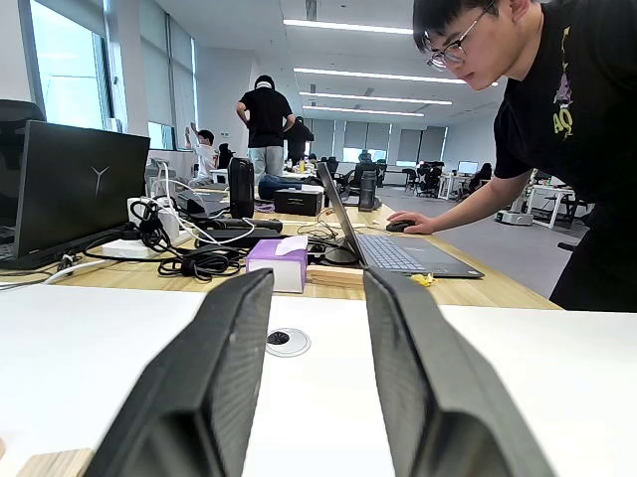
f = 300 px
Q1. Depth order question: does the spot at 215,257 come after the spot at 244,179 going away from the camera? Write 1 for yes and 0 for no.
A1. 0

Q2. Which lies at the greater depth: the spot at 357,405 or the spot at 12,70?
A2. The spot at 12,70.

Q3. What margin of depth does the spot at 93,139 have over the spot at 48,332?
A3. Around 25.2 centimeters.

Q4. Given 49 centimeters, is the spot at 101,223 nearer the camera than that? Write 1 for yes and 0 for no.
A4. 0

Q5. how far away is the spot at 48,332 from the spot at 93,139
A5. Around 43.0 centimeters.

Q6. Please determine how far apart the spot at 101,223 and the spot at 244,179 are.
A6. Around 48.2 centimeters.

